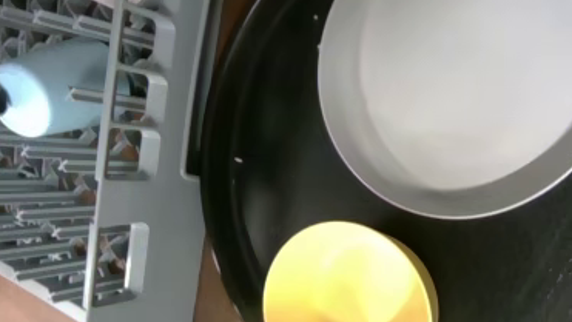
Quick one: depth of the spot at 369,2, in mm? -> 344 mm
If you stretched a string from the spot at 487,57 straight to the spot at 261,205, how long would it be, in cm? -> 20.2 cm
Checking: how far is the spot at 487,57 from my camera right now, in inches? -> 11.8 in
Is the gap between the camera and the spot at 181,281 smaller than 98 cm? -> yes
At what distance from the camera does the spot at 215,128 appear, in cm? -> 41.0 cm
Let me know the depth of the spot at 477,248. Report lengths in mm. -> 301 mm
